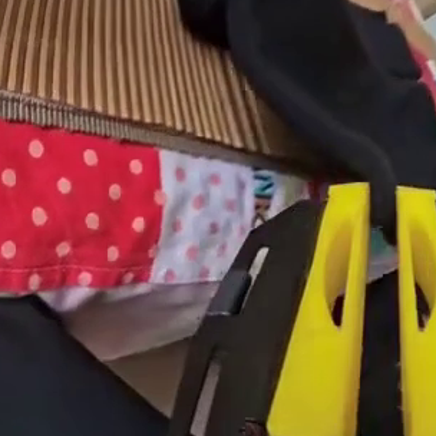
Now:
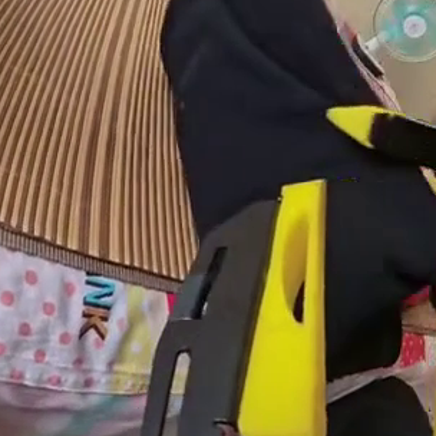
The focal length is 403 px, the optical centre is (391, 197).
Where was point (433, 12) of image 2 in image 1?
out of view
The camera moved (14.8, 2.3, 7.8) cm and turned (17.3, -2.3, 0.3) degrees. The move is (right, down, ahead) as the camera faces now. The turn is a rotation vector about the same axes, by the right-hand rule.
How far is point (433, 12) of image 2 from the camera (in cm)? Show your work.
Same point in image 1: out of view, so can't triangulate
Depth ≈ 214.8 cm
